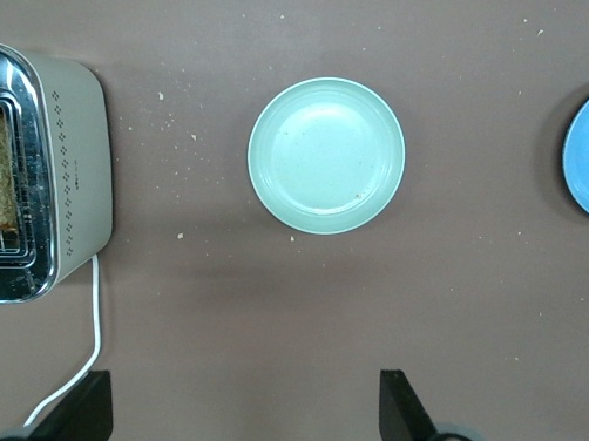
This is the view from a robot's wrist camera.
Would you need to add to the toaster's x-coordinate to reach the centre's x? Yes
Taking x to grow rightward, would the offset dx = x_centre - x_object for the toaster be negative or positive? Positive
